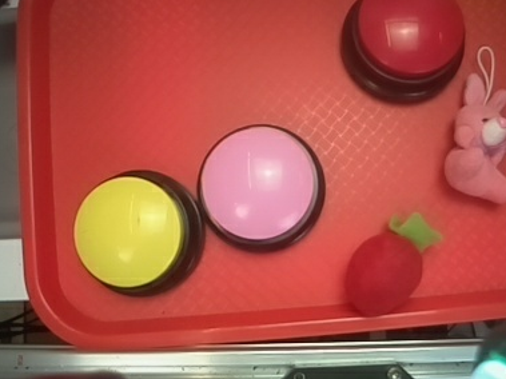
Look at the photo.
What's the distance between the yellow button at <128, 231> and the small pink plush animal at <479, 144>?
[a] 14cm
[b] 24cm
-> b
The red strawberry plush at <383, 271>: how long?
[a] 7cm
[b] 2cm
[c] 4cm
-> a
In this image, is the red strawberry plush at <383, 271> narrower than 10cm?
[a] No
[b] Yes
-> b
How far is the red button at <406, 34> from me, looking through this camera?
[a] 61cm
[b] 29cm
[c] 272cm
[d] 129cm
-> b
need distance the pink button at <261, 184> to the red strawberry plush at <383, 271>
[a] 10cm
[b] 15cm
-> a
